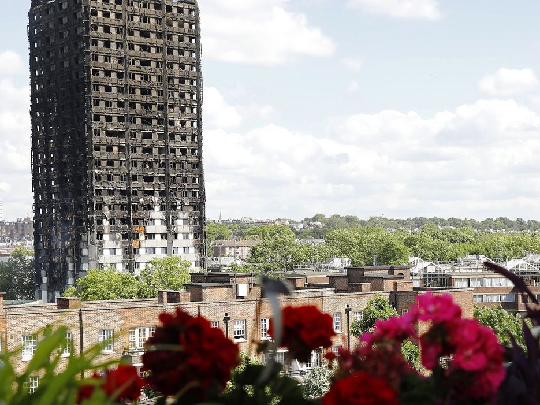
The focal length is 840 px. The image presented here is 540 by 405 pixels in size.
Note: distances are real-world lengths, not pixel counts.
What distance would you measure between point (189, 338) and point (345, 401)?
0.75 meters

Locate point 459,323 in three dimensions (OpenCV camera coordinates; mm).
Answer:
(803, 514, 3568)

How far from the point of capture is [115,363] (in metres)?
3.79

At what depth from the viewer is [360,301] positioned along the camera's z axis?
62.3m

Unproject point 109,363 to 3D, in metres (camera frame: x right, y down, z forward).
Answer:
(-0.72, 0.72, 3.78)

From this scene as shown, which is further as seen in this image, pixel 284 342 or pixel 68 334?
pixel 68 334

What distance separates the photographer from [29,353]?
153 feet

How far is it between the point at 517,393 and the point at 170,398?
1.58 metres

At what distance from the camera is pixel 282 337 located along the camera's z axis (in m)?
4.00

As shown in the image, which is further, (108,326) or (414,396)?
(108,326)

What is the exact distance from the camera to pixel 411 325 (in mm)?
3919

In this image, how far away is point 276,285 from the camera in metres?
3.61

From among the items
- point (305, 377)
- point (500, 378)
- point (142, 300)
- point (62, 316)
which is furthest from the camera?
point (142, 300)

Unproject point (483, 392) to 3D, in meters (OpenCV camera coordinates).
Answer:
(0.91, 0.81, 3.60)

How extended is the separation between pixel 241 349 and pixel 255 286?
10.5m

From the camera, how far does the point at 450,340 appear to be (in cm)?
355

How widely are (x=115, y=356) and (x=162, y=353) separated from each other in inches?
1667

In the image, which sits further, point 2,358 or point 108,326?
point 108,326

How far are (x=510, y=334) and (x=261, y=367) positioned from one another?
1.21m

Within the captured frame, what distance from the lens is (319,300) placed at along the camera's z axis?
57.5m

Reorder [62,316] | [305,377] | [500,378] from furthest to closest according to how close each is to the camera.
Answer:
1. [305,377]
2. [62,316]
3. [500,378]

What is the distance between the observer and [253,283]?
2549 inches

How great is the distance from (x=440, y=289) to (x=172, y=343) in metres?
67.6
